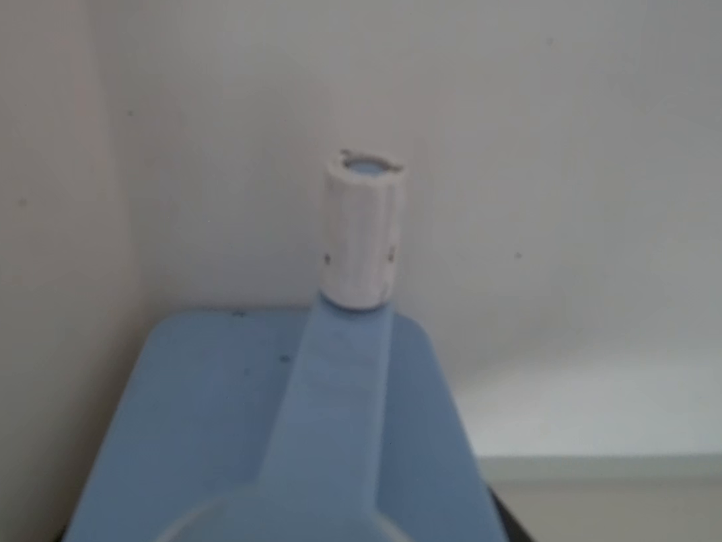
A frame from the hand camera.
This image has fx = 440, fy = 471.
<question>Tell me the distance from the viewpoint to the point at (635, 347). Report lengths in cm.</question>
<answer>Approximately 11.0 cm.</answer>
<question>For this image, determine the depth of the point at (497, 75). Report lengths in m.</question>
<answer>Approximately 0.072 m.</answer>
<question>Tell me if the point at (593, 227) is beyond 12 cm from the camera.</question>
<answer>No.</answer>
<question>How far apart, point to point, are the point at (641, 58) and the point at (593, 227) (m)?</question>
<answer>Approximately 0.028 m.</answer>
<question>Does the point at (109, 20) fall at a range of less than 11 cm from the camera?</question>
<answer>Yes.</answer>
